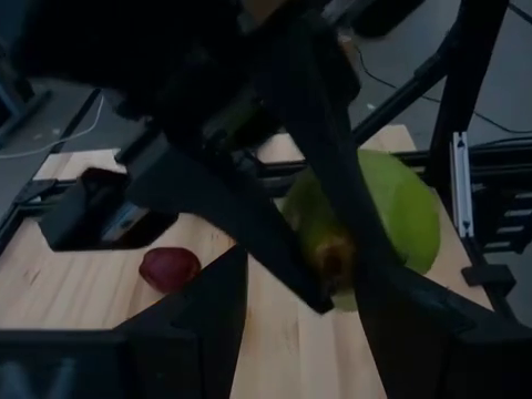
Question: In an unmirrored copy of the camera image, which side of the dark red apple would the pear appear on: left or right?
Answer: right

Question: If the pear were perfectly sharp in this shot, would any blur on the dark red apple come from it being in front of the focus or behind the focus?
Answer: behind the focus

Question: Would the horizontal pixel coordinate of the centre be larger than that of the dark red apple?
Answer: yes

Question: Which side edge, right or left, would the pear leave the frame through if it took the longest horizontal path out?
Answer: left

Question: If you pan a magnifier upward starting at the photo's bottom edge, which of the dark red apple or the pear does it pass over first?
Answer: the dark red apple

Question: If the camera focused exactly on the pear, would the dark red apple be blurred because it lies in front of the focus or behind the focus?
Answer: behind the focus

